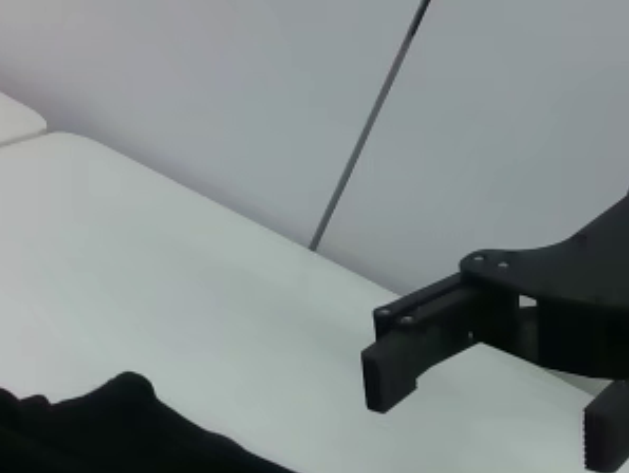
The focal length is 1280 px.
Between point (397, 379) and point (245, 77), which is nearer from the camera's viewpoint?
point (397, 379)

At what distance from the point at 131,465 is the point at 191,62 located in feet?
1.45

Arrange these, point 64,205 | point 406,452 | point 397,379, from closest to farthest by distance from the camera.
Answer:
1. point 397,379
2. point 406,452
3. point 64,205

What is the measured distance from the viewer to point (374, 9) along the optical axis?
2.849 ft

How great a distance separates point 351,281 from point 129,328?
0.821 feet

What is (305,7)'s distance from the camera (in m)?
0.88

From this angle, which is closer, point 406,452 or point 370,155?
point 406,452

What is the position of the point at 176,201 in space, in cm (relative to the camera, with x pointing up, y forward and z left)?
(2.4, 87.6, 9.4)

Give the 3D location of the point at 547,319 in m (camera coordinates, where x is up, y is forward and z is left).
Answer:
(-0.026, 0.400, -0.072)

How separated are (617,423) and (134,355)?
0.33m

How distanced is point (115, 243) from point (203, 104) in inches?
7.26

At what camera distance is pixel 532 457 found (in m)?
0.73

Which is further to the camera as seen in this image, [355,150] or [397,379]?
[355,150]

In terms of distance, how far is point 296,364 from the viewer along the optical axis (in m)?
0.71

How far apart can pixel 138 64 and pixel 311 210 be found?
6.27 inches

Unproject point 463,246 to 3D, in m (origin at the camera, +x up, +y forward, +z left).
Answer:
(-0.007, 0.887, -0.102)

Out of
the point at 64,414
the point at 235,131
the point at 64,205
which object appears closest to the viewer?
the point at 64,414

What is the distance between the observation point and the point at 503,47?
854mm

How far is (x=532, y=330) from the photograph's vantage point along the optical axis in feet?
1.33

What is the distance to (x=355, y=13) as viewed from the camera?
87.1 cm

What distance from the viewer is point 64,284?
677 millimetres

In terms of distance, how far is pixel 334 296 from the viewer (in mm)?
834

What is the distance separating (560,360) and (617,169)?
18.58 inches
